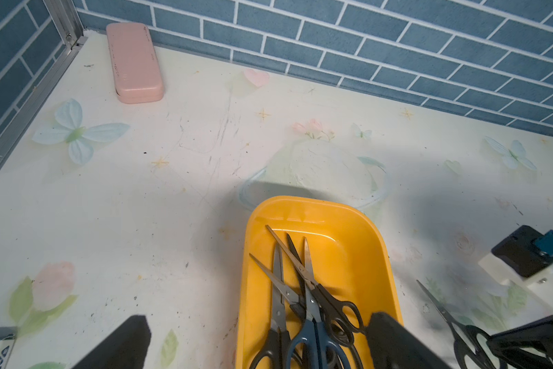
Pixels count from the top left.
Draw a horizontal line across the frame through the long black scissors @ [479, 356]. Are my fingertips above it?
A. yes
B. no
A

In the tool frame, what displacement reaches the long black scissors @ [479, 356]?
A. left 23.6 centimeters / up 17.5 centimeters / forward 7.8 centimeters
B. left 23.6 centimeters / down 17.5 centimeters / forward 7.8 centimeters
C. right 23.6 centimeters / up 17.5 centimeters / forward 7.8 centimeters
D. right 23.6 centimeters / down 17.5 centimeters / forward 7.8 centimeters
D

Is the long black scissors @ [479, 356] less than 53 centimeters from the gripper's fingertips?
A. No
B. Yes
B

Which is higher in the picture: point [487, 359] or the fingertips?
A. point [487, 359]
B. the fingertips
B

